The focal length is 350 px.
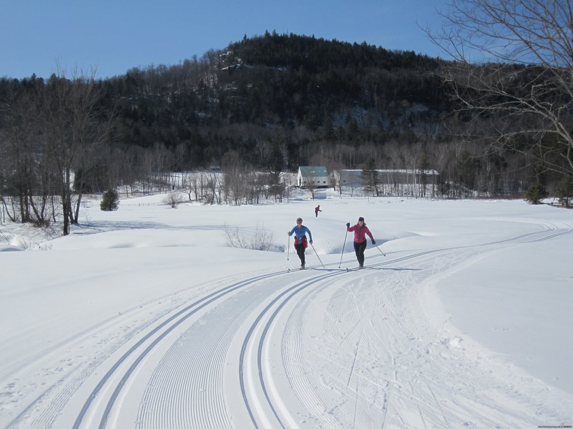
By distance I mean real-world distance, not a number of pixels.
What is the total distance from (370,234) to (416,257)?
11.9ft

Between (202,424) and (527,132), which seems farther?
(527,132)

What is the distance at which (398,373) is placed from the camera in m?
4.07

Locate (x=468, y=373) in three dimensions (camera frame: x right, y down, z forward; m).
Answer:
(2.13, 1.86, 4.03)

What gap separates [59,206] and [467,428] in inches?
1364

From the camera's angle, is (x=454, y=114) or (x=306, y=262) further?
(x=306, y=262)

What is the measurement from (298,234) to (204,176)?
66683mm

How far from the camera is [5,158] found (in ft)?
81.7

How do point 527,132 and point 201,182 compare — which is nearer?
point 527,132

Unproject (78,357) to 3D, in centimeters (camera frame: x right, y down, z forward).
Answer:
(-279, 193, 463)

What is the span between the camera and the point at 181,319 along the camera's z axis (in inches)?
246

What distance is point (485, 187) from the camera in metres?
75.7

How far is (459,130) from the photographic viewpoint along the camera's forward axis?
7.00 metres

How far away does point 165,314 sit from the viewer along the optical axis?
21.5 feet

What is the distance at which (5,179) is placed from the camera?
25.0 metres

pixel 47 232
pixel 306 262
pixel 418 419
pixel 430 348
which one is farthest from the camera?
pixel 47 232

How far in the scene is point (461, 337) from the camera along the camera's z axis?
5.01 m

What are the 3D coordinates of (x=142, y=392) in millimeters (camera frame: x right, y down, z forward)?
(-1539, 1917, 3701)

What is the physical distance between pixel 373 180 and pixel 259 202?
27319mm

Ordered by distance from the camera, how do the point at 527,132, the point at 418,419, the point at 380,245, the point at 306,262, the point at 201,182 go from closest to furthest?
the point at 418,419 → the point at 527,132 → the point at 306,262 → the point at 380,245 → the point at 201,182

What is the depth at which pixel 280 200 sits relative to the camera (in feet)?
232

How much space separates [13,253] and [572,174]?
16.8 m

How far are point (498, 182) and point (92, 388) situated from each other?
88.3 metres
